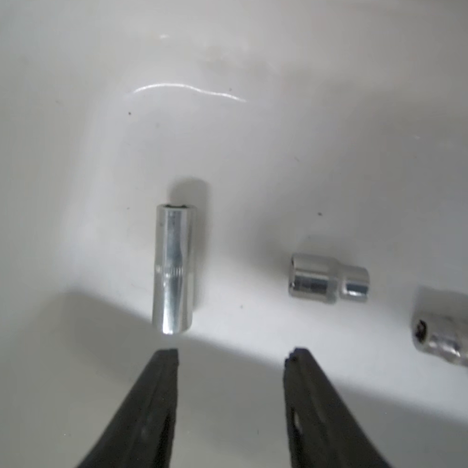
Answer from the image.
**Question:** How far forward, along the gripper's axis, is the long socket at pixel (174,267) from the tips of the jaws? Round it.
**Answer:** 5 cm

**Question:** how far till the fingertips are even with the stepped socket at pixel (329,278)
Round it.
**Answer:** 3 cm

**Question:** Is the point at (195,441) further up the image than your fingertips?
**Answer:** no

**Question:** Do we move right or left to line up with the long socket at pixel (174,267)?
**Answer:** left

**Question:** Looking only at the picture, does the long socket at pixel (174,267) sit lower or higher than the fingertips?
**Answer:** higher

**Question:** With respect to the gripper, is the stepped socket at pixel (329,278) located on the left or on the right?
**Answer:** right

